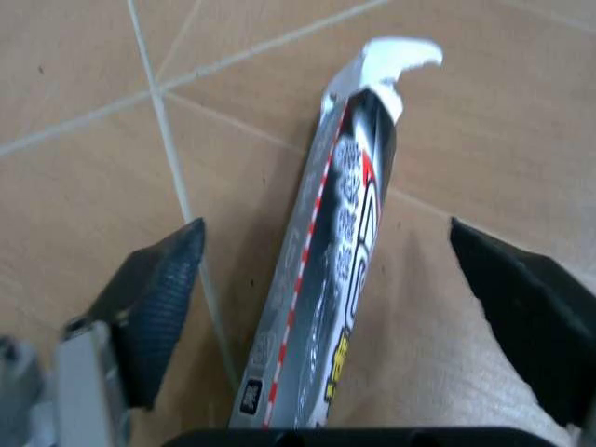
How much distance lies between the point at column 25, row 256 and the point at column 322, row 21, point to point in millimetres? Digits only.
180

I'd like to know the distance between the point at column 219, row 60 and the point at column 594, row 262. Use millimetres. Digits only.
211

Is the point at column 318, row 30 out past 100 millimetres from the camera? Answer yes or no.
yes

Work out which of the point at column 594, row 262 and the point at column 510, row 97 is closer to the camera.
point at column 594, row 262

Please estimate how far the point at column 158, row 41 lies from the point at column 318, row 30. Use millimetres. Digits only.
94

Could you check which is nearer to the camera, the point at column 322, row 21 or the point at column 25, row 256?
point at column 25, row 256

